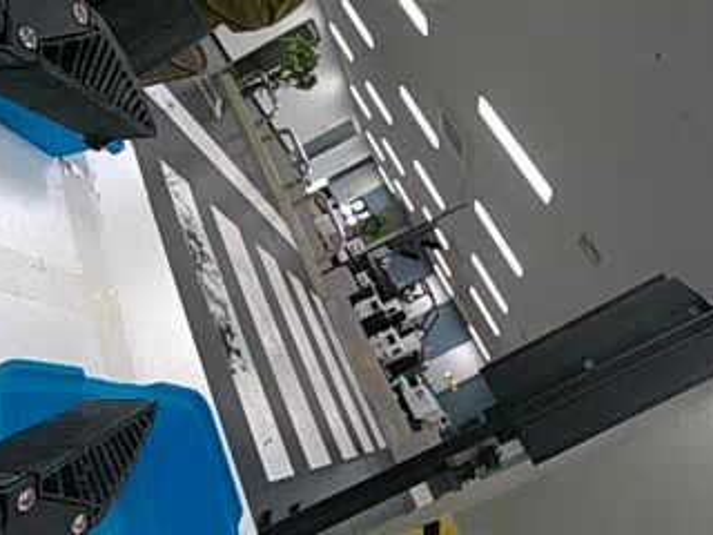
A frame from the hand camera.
Does the camera see the spot at column 511, row 266 at a greater distance than the spot at column 629, row 313?
A: No
B: Yes
B

Does the camera see the spot at column 689, row 150 at a greater distance than the spot at column 616, row 368?
A: Yes
B: No
A

Does the spot at column 604, row 373 fall at a range of less than 200 cm from the camera?
A: No
B: Yes
B

Could you estimate how far the spot at column 509, row 391 is from the camera?
A: 107 cm
B: 241 cm
C: 161 cm
C

Kindly provide the distance between the spot at column 607, row 364 and the spot at column 629, row 313.
A: 37 cm
B: 23 cm
B

